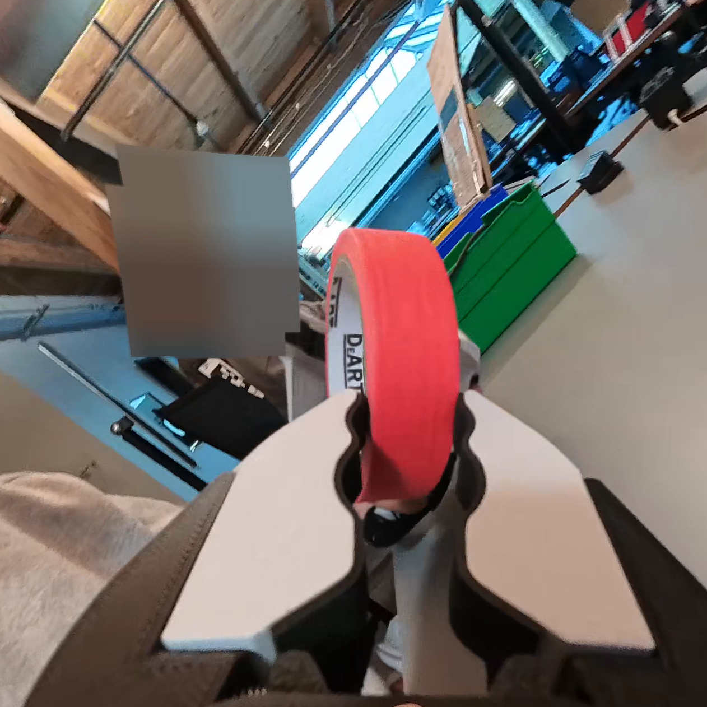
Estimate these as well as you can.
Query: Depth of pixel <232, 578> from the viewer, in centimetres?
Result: Somewhere near 7.0 centimetres.
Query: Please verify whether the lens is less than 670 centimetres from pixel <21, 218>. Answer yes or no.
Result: yes
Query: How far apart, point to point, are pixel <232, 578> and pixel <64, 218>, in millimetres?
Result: Roughly 2310 millimetres in a straight line.
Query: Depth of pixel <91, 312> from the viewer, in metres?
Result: Somewhere near 5.167 metres.
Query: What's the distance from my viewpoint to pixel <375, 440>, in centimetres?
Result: It's 12.7 centimetres away.
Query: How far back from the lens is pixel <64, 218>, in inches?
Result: Maybe 80.3 inches.
